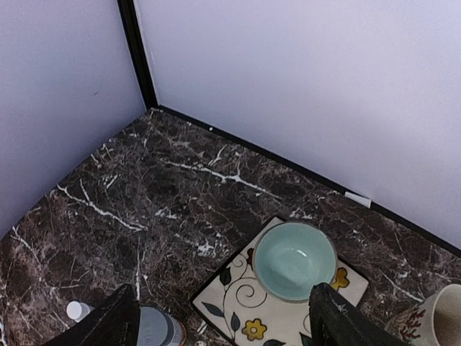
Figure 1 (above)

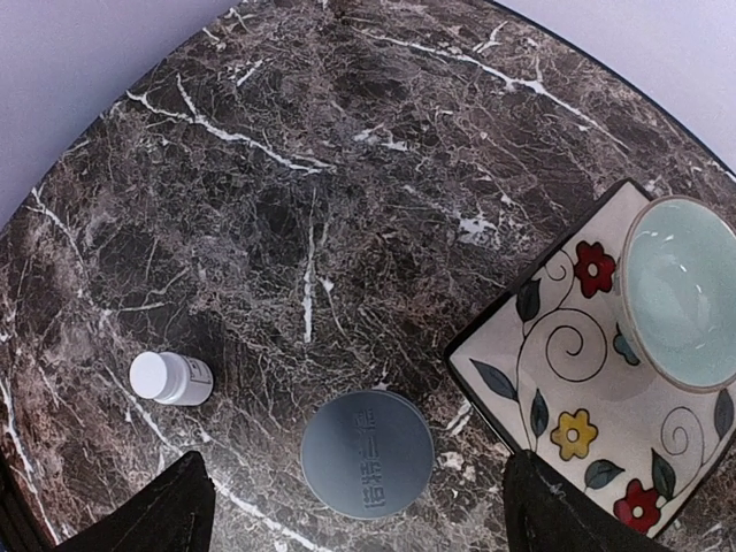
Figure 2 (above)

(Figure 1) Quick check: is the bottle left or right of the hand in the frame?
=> Left.
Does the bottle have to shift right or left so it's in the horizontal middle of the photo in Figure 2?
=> Right.
